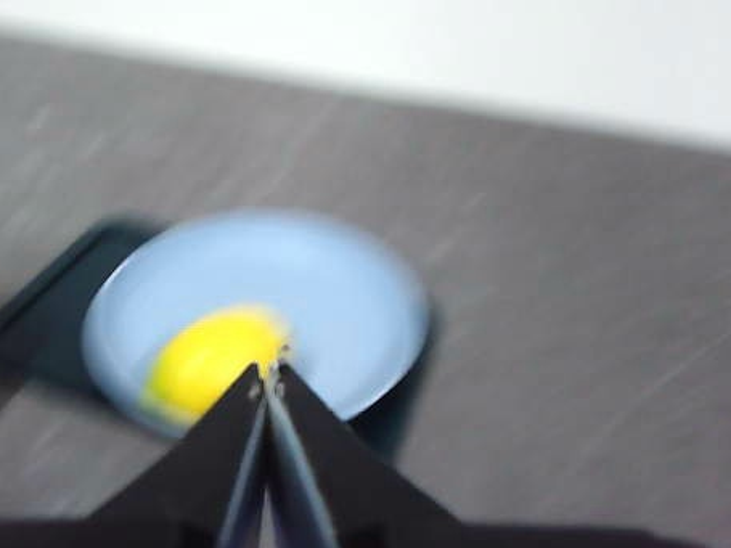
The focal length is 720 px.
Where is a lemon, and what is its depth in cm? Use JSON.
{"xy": [209, 359], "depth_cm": 37.7}
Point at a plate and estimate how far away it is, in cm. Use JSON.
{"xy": [338, 293], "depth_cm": 48.8}
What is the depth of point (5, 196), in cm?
61.2
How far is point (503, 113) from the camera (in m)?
0.769
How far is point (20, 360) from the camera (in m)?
0.443
